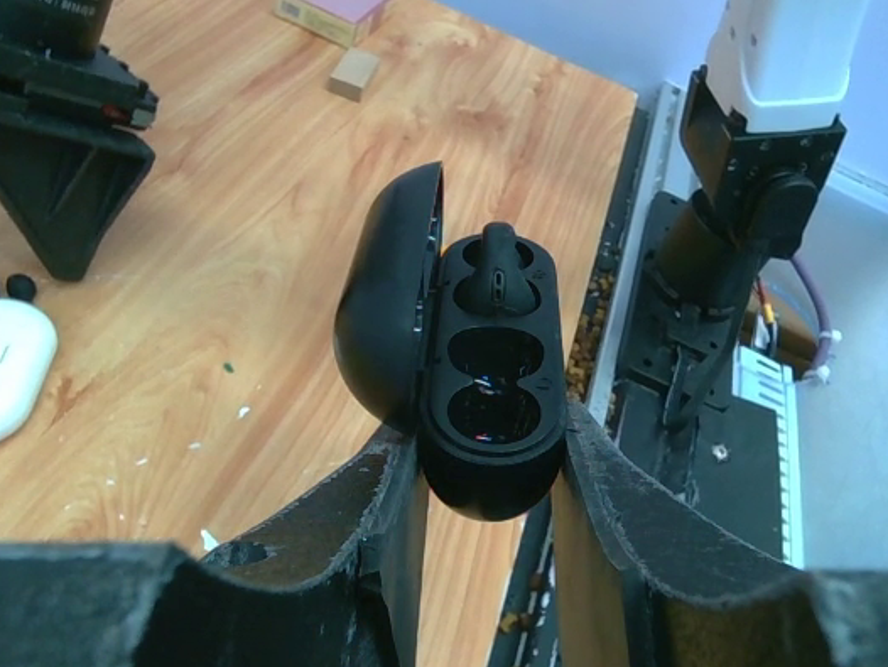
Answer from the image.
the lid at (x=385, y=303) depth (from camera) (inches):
4.3
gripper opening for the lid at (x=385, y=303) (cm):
1.3
